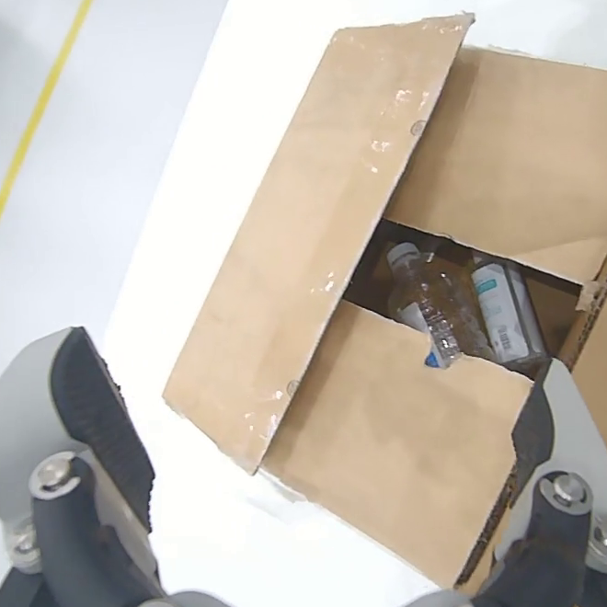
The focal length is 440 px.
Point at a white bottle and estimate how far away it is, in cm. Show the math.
Pixel: (509, 315)
Edges: (482, 315), (530, 300)
Span in pixels = sqrt((530 - 482)^2 + (315 - 300)^2) = 50 px
Physical span ≈ 4.0 cm
Distance from the camera = focal length * physical span / span in pixels = 440 * 4.0 / 50 = 35.2 cm
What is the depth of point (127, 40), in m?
1.789
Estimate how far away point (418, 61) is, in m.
0.278
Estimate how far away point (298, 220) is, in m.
0.300
